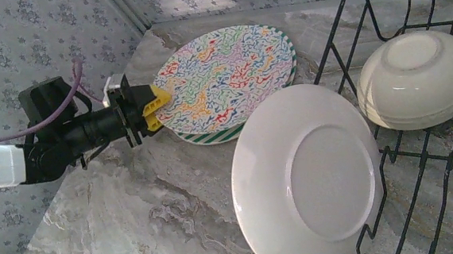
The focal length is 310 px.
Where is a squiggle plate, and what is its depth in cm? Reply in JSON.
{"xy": [223, 76], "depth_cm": 55.1}
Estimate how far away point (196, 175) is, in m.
0.515
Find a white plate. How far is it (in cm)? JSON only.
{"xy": [306, 182], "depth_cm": 28.2}
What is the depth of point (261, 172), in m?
0.277
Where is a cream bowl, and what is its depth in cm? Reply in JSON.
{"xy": [410, 79], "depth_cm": 31.0}
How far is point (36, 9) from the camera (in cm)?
65.6
